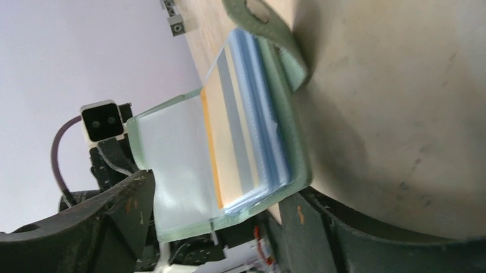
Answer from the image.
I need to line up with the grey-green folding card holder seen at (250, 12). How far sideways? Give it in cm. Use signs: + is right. +1.5
